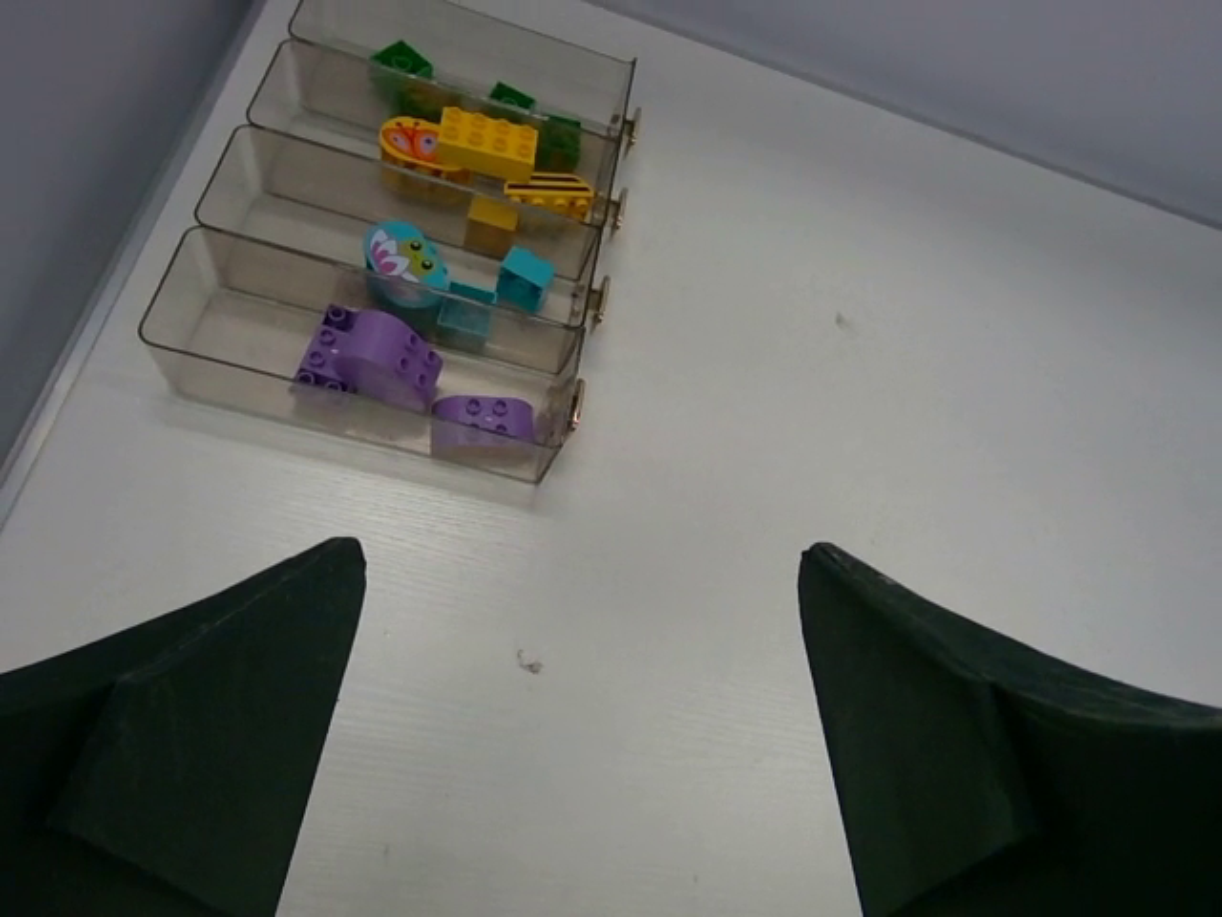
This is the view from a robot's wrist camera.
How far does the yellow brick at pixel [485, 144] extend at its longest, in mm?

roughly 62 millimeters

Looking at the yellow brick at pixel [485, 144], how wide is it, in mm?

roughly 37 millimeters

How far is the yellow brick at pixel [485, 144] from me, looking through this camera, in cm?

roughly 48.5 centimeters

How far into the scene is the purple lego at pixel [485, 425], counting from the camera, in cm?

roughly 44.5 centimeters

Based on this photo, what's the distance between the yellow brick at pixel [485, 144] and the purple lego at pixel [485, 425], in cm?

roughly 19.0 centimeters

